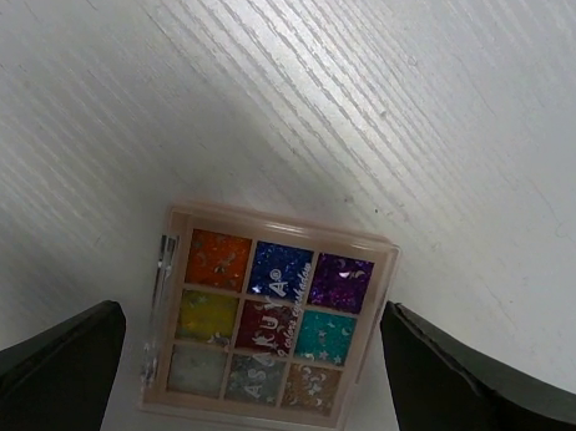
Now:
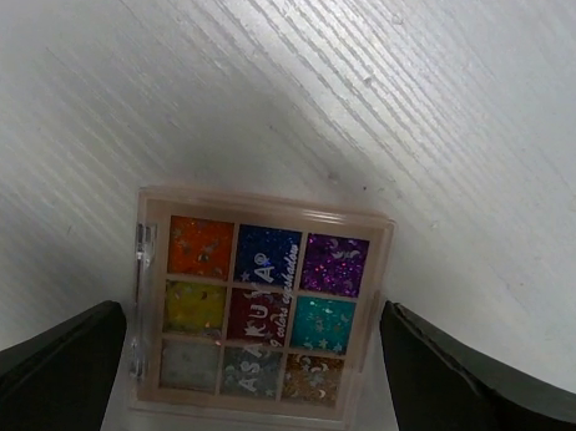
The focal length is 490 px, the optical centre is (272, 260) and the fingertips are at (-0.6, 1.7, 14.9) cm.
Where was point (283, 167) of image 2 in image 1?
[301, 189]
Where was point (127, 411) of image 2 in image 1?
[134, 412]
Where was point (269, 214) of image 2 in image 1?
[285, 233]
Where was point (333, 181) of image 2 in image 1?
[348, 204]
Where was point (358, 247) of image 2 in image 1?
[363, 268]
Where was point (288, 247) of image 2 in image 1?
[301, 264]
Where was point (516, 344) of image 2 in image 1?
[506, 356]
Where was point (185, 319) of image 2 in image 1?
[196, 326]
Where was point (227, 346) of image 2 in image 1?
[235, 354]
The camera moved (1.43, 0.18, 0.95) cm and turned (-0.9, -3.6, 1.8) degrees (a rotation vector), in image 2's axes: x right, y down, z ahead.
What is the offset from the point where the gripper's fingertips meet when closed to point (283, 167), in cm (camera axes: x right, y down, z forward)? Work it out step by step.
Same point in image 1: (301, 189)
Lens distortion: small
With the camera's turn undone = (301, 189) rotated by (0.9, 3.6, -1.8) degrees = (330, 179)
Parallax in x = 330 - 283 = 47 px
Pixels from centre = 330 - 272 = 58 px
Depth = (focal length * move right - pixels from centre * move ahead) / parallax = (490 * 1.43 - 58 * 0.95) / 47 = (700.7 - 55.1) / 47 = 645.6 / 47 = 13.7 cm
Right of the camera = (x - centre x) * depth / focal length = (283 - 272) * 13.7 / 490 = 0.3 cm
Down from the camera = (y - centre y) * depth / focal length = (167 - 260) * 13.7 / 490 = -2.6 cm
Offset = (right, down, depth) - fingertips = (0.3, -2.6, 13.7) - (-0.6, 1.7, 14.9) = (0.9, -4.3, -1.2) cm
If I closed now, would that point be between the fingertips? no
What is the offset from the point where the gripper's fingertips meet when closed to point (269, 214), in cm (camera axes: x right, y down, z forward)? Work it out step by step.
Same point in image 1: (285, 233)
Lens distortion: small
With the camera's turn undone = (285, 233) rotated by (0.9, 3.6, -1.8) degrees = (315, 224)
Parallax in x = 315 - 269 = 46 px
Pixels from centre = 315 - 272 = 43 px
Depth = (focal length * move right - pixels from centre * move ahead) / parallax = (490 * 1.43 - 43 * 0.95) / 46 = (700.7 - 40.85) / 46 = 659.85 / 46 = 14.3 cm
Right of the camera = (x - centre x) * depth / focal length = (269 - 272) * 14.3 / 490 = -0.1 cm
Down from the camera = (y - centre y) * depth / focal length = (214 - 260) * 14.3 / 490 = -1.3 cm
Offset = (right, down, depth) - fingertips = (-0.1, -1.3, 14.3) - (-0.6, 1.7, 14.9) = (0.5, -3.0, -0.6) cm
If I closed now, would that point be between the fingertips? no
